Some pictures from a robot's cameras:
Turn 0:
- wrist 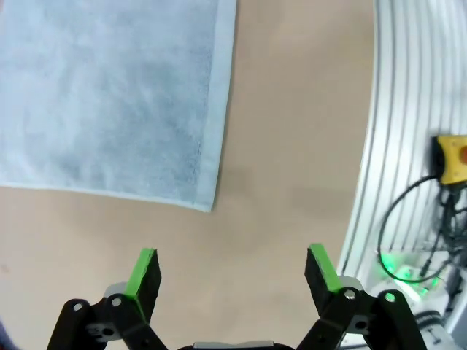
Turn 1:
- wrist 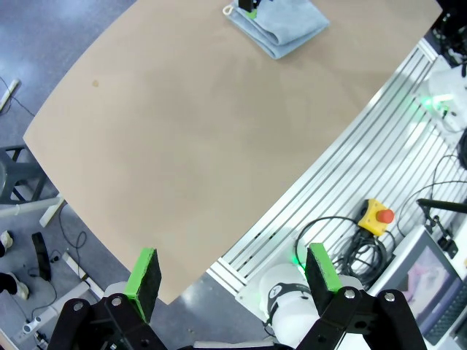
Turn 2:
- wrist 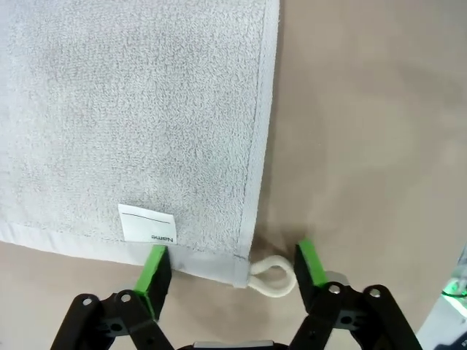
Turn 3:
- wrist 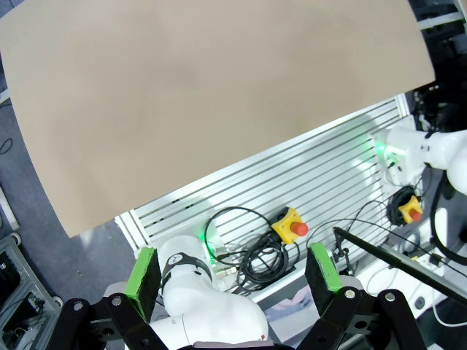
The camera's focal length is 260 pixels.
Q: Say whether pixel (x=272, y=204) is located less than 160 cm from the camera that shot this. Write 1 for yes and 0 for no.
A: 1
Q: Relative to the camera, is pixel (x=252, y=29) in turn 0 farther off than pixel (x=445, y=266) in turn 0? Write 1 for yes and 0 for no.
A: 0
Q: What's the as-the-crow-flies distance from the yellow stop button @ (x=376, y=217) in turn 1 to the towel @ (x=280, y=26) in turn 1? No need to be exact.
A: Approx. 54 cm
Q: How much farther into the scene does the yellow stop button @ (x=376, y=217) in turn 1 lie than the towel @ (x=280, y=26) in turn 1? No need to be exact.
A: Approx. 8 cm
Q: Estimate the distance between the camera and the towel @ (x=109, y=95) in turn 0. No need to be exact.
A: Approx. 25 cm
